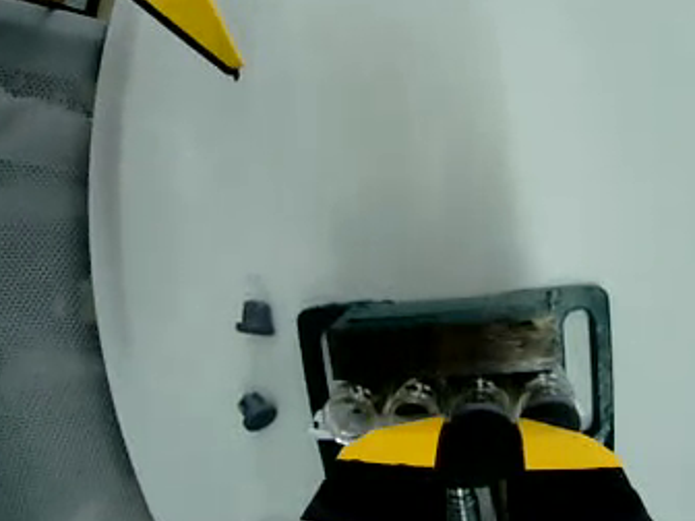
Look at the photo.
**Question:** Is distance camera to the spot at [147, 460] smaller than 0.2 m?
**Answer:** No

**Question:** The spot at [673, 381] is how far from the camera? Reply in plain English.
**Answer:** The camera is separated from the spot at [673, 381] by 0.156 m.

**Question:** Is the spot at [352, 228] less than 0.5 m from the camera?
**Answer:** Yes

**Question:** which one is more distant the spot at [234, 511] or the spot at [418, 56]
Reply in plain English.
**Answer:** Of the two, the spot at [234, 511] and the spot at [418, 56], the farther is the spot at [234, 511].

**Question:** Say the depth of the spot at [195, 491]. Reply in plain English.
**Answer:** The spot at [195, 491] has a depth from the camera of 0.242 m.

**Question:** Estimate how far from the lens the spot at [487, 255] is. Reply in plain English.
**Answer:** The z-distance from the camera to the spot at [487, 255] is 0.180 m.

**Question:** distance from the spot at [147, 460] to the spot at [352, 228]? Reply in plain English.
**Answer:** distance from the spot at [147, 460] to the spot at [352, 228] is roughly 0.214 m

